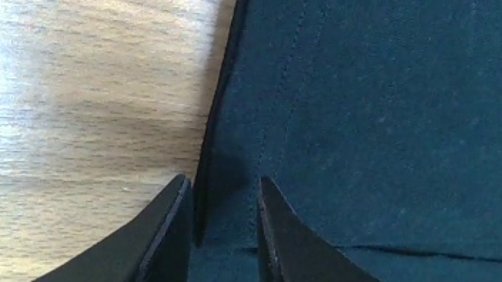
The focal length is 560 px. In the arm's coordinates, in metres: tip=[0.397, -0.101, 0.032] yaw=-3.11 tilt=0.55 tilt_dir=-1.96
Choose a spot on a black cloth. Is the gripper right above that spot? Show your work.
Black cloth: at (458, 79)
Spot straight below the gripper: (213, 170)
Gap right in the picture ≈ 0.075 m
Gap up in the picture ≈ 0.022 m
Picture right, in the arm's axes = (cos(yaw), sin(yaw)) = (cos(-3.11), sin(-3.11)) = (-1.000, -0.032)
Picture up, in the arm's axes = (-sin(yaw), cos(yaw)) = (0.032, -1.000)
Move = gap right · picture right + gap up · picture up = 0.075 · (-1.000, -0.032) + 0.022 · (0.032, -1.000) = (-0.074, -0.024) m
Target = tip + move = (0.397, -0.101) + (-0.074, -0.024) = (0.323, -0.125) m
Distance to move = √((-0.074)² + (-0.024)²) = 0.078 m
Lined up (within 0.02 m)? 0.078 ≥ 0.02, so no
